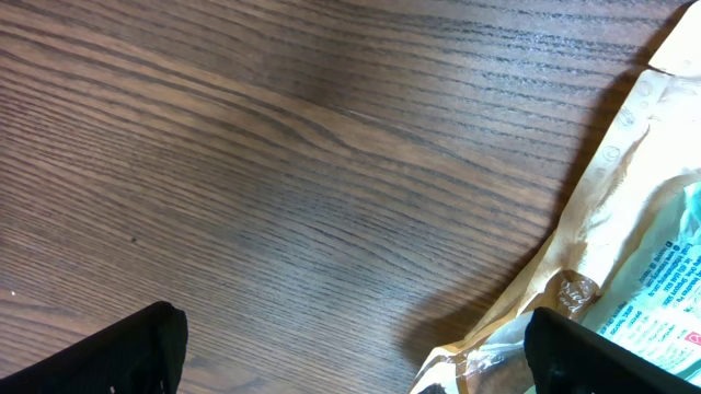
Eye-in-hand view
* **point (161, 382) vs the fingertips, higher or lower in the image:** lower
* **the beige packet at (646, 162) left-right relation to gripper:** right
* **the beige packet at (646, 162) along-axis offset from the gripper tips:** 5 centimetres
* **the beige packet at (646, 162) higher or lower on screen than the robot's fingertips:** higher
